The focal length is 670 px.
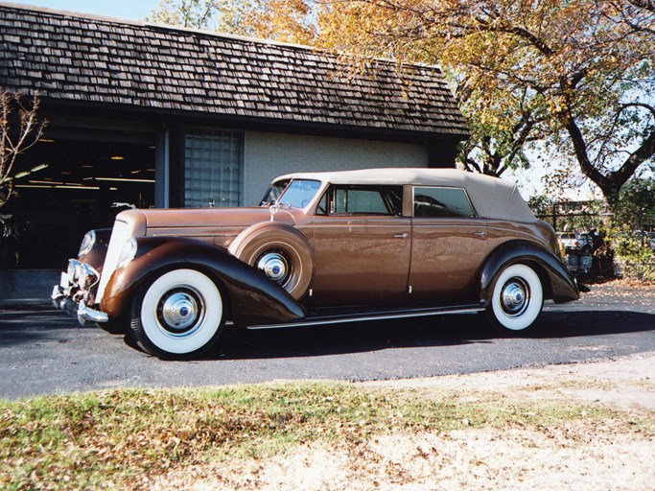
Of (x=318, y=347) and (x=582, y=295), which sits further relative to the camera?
(x=582, y=295)

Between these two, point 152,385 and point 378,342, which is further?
point 378,342

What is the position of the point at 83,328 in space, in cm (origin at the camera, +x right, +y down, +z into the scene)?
(-273, 93, 747)

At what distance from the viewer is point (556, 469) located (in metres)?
3.30

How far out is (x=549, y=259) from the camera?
7.44 m

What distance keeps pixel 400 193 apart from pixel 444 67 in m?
16.9

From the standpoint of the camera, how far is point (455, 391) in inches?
187

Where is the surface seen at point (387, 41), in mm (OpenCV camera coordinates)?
(1318, -4444, 14516)

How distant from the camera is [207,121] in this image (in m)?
12.2

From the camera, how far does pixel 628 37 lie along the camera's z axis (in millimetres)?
13539

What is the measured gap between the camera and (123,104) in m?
11.0

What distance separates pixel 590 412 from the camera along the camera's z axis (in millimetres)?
4191

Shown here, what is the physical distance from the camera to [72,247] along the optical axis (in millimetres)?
16031

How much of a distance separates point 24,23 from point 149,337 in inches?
309

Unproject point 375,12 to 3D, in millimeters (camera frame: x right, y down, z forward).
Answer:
(1378, -6682, 19125)

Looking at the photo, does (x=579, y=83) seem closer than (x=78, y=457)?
No

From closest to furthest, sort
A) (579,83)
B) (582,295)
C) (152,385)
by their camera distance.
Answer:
(152,385) → (582,295) → (579,83)

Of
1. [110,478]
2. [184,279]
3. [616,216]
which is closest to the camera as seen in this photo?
[110,478]

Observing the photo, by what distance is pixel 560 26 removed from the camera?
14055 mm

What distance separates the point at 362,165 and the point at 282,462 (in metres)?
11.1

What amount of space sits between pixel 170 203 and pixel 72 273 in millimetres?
5936

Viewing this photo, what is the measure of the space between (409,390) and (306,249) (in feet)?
6.91

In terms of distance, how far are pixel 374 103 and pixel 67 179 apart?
942cm
